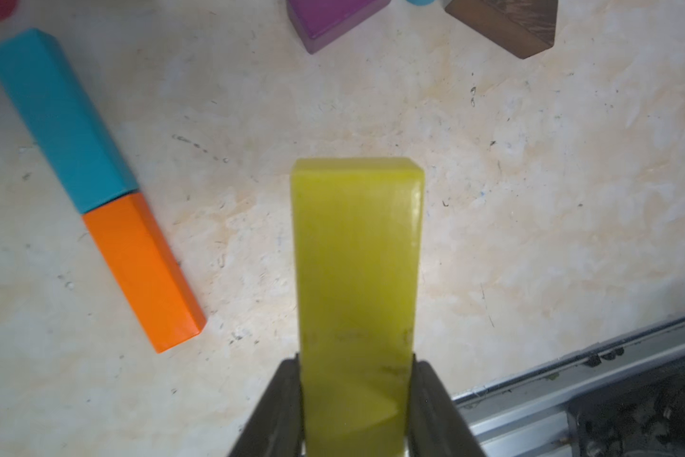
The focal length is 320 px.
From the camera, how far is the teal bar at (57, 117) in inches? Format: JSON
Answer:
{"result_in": 7}
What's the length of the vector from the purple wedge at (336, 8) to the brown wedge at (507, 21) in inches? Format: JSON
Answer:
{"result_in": 4}
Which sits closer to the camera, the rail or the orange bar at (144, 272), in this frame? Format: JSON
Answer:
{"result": "orange bar"}
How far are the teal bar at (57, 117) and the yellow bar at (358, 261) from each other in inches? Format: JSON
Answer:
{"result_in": 8}
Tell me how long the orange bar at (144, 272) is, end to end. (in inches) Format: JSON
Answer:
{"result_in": 3}
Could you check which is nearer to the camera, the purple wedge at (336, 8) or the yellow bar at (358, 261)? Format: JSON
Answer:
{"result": "yellow bar"}
